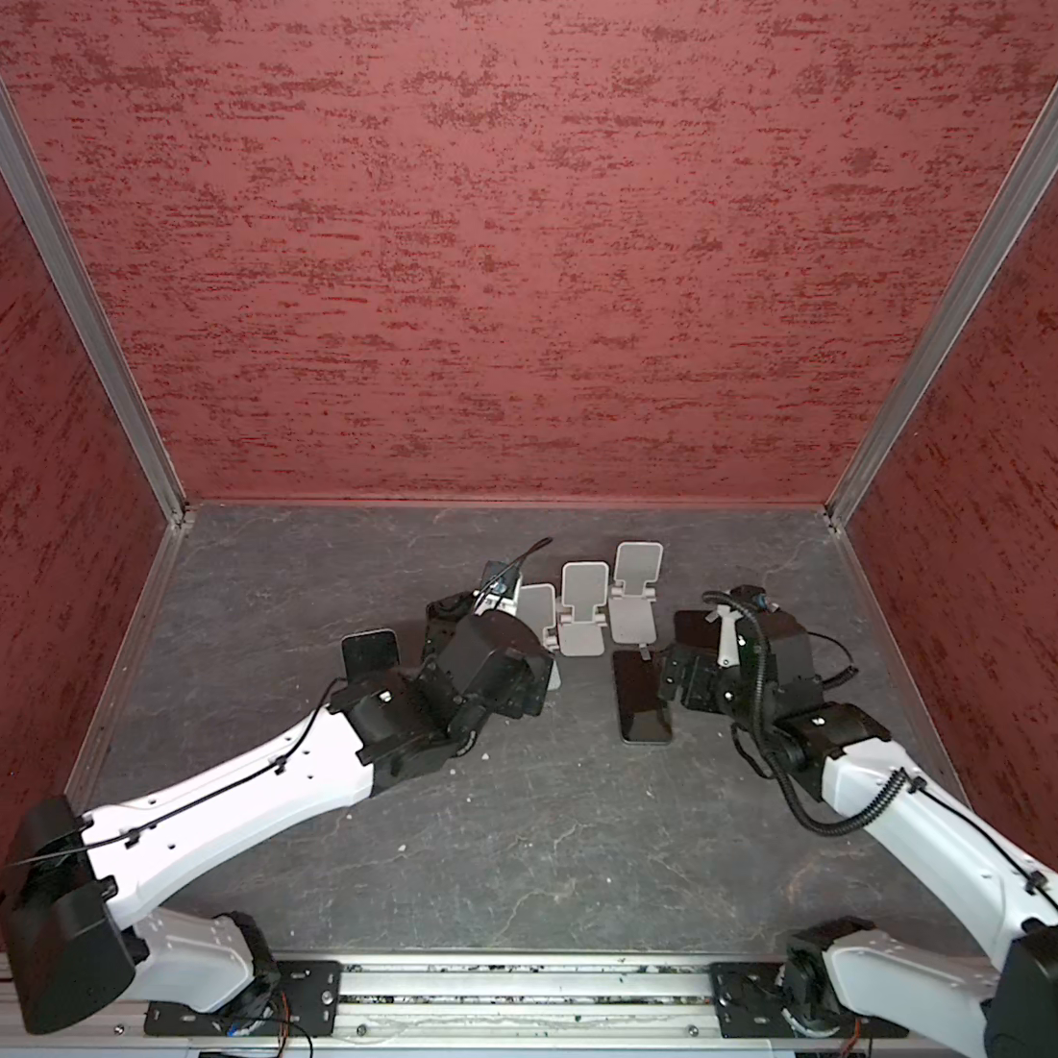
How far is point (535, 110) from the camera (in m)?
0.78
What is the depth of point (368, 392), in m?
1.08
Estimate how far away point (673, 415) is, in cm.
111.7
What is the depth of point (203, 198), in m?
0.86
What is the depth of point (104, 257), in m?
0.92
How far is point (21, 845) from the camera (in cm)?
42.8
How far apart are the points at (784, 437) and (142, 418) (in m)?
1.04
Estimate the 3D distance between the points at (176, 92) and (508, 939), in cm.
102.4
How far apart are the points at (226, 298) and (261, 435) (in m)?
0.24
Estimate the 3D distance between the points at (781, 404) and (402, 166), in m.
0.67
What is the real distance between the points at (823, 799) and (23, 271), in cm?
106.1
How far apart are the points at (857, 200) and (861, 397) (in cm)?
32.6
